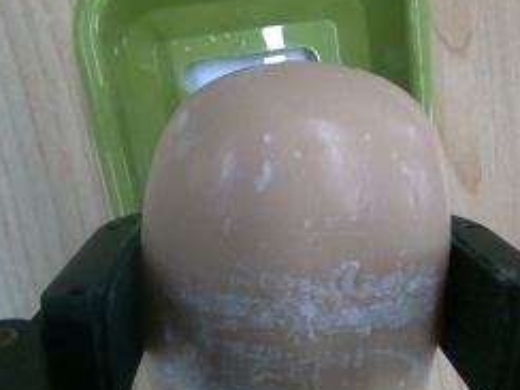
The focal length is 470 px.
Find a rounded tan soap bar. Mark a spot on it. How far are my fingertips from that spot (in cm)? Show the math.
Where the fingertips would meet: pixel (298, 259), depth ≈ 11.2 cm
Rounded tan soap bar: pixel (295, 248), depth ≈ 6.6 cm
Ahead = object depth - fingertip depth = 6.6 - 11.2 = -4.6 cm
Right of the fingertips ≈ -0.4 cm
Down from the fingertips ≈ -0.4 cm
Total distance = √(ahead² + right² + down²) = √((-4.6)² + (-0.4)² + (-0.4)²) = 4.6 cm
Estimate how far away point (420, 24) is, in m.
0.126
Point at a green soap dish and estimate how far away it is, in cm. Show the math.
Position in the image: (169, 30)
Edge pixels: (88, 100), (428, 28)
Size in pixels = √((428 - 88)² + (100 - 28)²) = 348 px
Actual size ≈ 9.3 cm
Depth = focal length · actual size / size in pixels = 470 · 9.3 / 348 = 12.6 cm
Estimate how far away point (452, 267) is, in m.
0.081
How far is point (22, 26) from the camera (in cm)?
14.2
